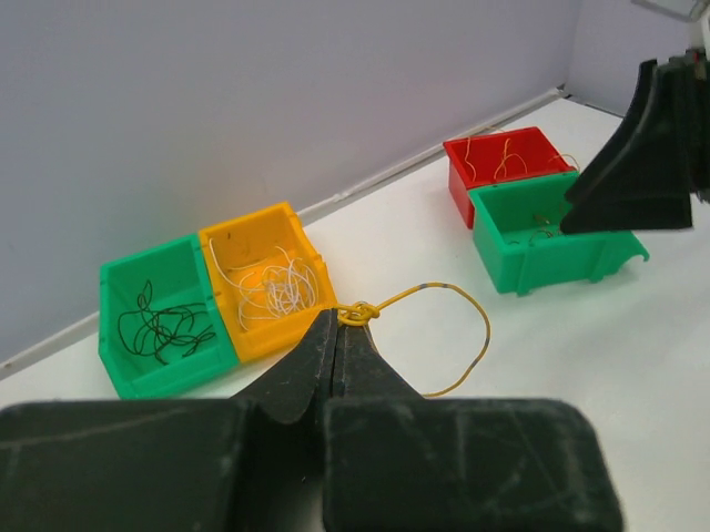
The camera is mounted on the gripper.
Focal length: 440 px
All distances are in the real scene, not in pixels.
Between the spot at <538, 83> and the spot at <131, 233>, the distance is 773 millimetres.
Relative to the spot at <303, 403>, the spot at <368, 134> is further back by 608 millimetres.
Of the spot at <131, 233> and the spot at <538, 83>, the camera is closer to the spot at <131, 233>.
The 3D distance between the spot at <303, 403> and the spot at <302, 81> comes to 571 millimetres.
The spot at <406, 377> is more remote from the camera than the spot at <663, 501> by 107 millimetres.
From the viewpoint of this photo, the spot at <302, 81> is 569 millimetres away.
